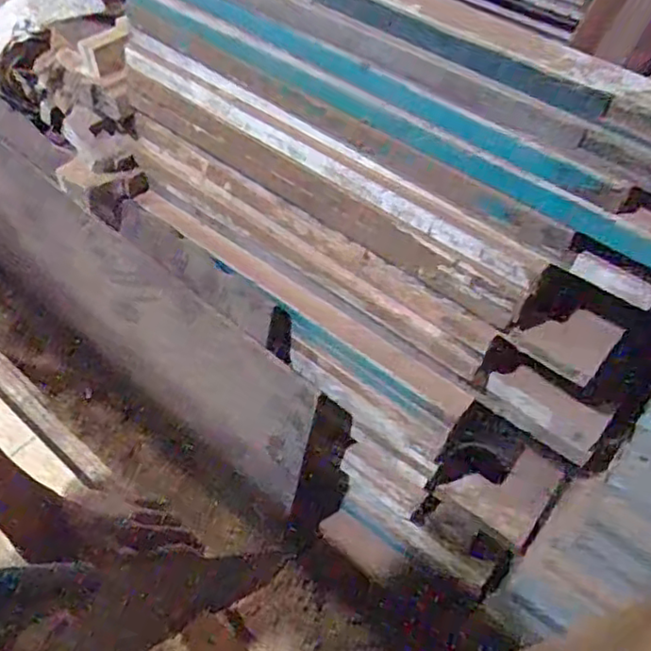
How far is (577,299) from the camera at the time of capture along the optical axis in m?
0.741

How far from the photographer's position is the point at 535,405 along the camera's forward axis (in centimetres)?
89.8

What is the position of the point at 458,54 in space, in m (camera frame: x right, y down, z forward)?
(0.134, -0.276, 0.658)

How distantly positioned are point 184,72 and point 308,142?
0.235 m

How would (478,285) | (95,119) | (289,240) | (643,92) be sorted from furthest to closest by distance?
1. (95,119)
2. (289,240)
3. (478,285)
4. (643,92)

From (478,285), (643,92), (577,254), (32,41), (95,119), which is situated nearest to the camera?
(643,92)

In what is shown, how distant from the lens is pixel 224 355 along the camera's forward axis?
3.678 ft

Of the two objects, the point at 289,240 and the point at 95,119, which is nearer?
the point at 289,240

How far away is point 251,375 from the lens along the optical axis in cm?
110.1

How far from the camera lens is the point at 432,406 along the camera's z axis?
966 mm

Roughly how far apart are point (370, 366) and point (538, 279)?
1.115 ft

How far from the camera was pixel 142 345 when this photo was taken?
4.598 feet

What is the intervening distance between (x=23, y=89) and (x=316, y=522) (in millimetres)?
1113

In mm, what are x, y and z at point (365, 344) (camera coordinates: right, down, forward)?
(62, 30, 1007)

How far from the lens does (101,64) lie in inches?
40.51

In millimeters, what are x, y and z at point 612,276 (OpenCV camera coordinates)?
(306, -52, 698)

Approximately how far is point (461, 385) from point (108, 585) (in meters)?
0.844

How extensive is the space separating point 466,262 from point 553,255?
0.104 m

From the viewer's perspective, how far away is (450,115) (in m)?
0.702

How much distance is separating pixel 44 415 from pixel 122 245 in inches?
25.22

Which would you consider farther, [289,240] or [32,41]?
[32,41]

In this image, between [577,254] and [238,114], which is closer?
[577,254]

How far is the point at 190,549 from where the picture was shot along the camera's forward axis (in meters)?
1.359
